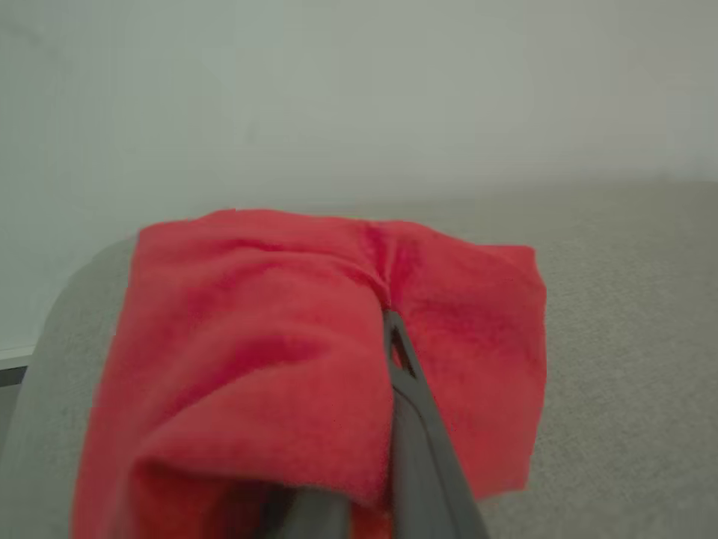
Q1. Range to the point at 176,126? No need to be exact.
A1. Close to 36 cm.

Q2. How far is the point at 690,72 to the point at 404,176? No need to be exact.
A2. Estimated: 38 cm.

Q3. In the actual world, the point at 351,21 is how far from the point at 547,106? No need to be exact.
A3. approx 25 cm

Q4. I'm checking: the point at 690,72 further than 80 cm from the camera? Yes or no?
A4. No

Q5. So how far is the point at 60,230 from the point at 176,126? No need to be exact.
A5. They're about 17 cm apart.

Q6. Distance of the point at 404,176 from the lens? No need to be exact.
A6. Looks like 45 cm.

